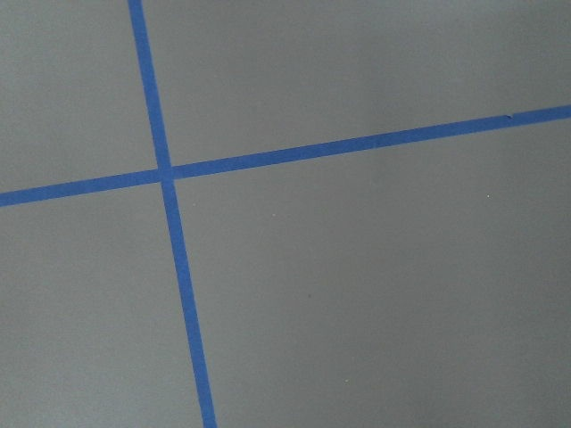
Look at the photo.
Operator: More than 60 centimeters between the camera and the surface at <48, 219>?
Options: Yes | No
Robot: No
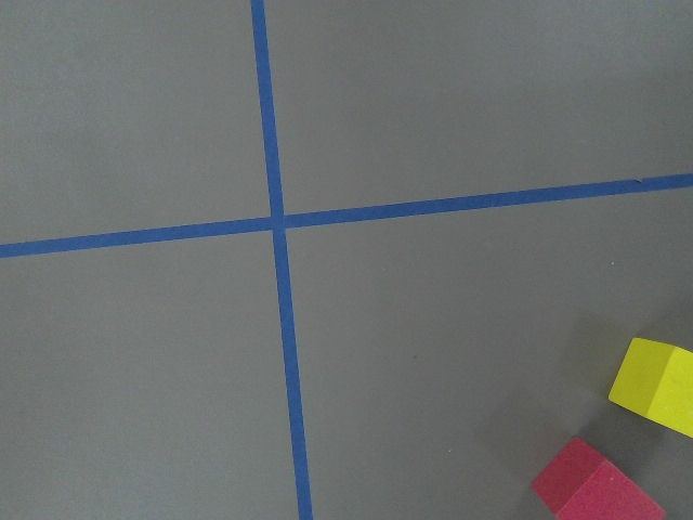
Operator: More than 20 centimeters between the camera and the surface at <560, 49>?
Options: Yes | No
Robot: Yes
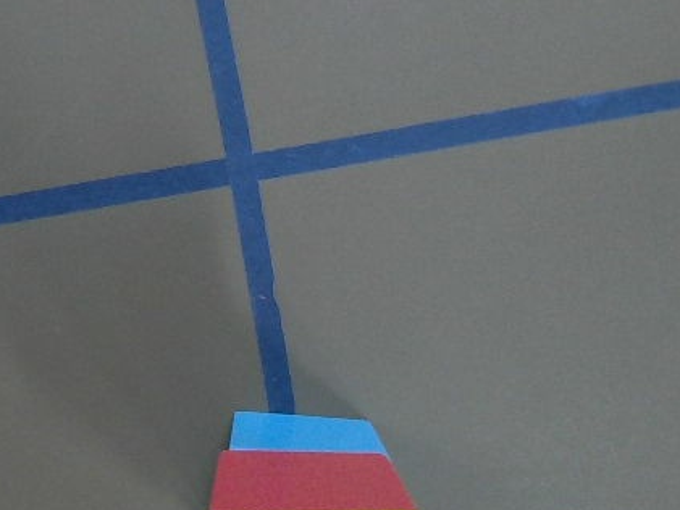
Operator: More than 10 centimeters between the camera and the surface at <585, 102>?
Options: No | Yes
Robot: Yes
